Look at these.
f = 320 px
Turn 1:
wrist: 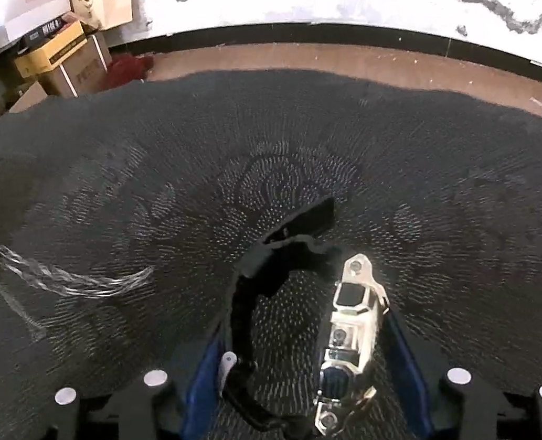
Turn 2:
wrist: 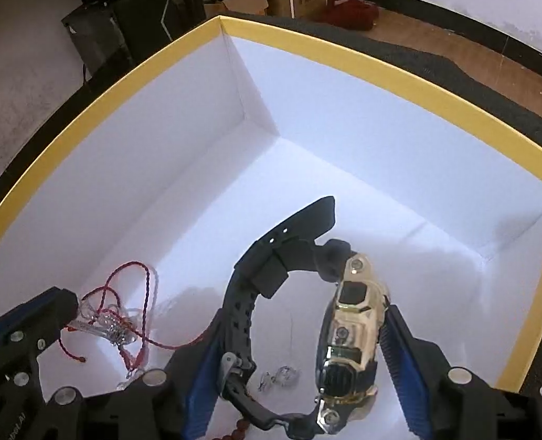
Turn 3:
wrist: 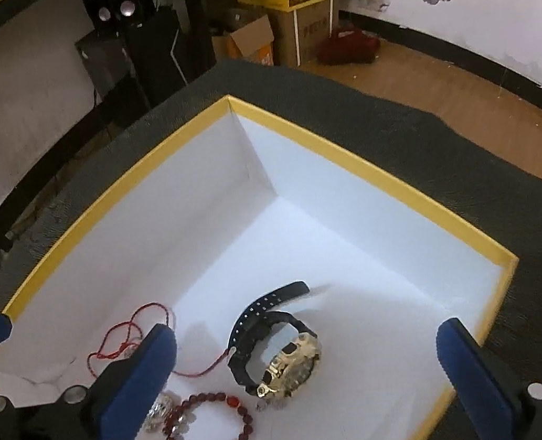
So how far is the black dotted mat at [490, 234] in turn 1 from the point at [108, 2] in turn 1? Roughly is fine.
161 centimeters

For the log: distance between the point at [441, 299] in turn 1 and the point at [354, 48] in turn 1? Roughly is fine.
139 centimeters

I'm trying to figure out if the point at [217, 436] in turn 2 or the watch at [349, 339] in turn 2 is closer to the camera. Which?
the watch at [349, 339] in turn 2

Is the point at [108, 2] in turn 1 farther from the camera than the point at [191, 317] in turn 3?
yes

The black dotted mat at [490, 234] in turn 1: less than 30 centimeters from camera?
yes

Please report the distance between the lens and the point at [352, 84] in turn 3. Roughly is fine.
115 centimeters

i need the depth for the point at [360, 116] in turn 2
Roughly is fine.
18 centimeters

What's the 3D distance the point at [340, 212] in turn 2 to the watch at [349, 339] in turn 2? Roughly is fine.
15 centimeters

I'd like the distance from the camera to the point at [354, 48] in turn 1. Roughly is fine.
125 centimeters

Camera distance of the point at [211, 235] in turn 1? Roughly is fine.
20 centimeters

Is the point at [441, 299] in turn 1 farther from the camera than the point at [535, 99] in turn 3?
no

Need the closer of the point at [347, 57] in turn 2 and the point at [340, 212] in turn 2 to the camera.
the point at [347, 57] in turn 2

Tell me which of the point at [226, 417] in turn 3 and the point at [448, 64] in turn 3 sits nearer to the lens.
the point at [226, 417] in turn 3

